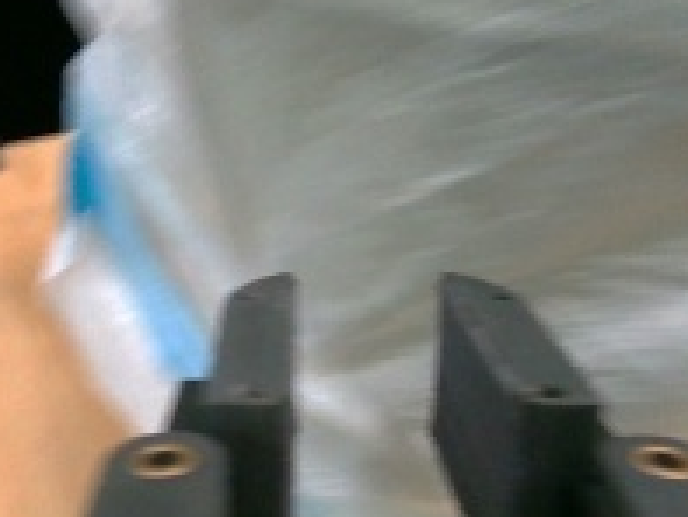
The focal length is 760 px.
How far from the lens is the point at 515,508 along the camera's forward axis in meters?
0.074

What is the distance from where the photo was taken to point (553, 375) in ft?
0.252

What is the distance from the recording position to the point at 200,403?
0.074 meters

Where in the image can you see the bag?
(612,141)

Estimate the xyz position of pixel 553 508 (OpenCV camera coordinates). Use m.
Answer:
(0.020, 0.024, 0.074)

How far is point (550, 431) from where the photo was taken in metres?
0.072

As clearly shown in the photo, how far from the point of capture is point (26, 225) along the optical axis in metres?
0.414

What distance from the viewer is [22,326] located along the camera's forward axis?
1.112 feet

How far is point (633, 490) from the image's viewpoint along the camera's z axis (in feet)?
0.214

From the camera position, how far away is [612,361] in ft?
0.395

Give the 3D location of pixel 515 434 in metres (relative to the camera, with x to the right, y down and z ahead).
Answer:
(0.016, 0.017, 0.073)

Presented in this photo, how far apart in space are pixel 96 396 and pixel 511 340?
9.97 inches
